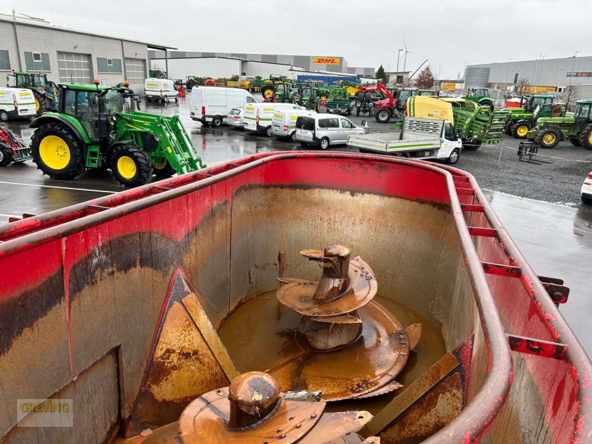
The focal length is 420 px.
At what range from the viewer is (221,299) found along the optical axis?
511cm

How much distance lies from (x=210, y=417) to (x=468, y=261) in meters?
1.91

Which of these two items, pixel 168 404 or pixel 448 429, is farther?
pixel 168 404

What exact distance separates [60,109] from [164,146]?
307cm

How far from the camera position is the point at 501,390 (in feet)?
4.98

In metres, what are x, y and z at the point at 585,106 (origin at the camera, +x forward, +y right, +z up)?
(22.97, 15.88, 6.36)

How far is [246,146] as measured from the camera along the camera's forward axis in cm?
1881

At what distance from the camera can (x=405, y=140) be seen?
50.7 feet

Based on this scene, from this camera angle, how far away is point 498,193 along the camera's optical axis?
1313 centimetres

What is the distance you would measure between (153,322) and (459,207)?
3.04m

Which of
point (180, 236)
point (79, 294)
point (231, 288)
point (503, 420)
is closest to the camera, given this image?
point (503, 420)

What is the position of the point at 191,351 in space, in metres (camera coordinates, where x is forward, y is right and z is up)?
(3.79, -0.95, -1.17)

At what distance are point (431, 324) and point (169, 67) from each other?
70.3m

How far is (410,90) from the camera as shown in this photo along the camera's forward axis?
1232 inches

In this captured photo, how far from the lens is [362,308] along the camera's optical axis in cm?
542

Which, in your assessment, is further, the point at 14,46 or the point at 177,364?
the point at 14,46

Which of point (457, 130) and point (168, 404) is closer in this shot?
point (168, 404)

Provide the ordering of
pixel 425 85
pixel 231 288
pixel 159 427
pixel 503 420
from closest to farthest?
pixel 503 420
pixel 159 427
pixel 231 288
pixel 425 85

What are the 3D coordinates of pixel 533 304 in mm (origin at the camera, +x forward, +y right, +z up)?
(2352, 1335, -464)

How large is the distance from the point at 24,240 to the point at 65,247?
1.15 feet

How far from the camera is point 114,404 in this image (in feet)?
10.9

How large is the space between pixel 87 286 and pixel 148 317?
77cm

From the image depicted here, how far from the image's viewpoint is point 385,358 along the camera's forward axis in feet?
14.8
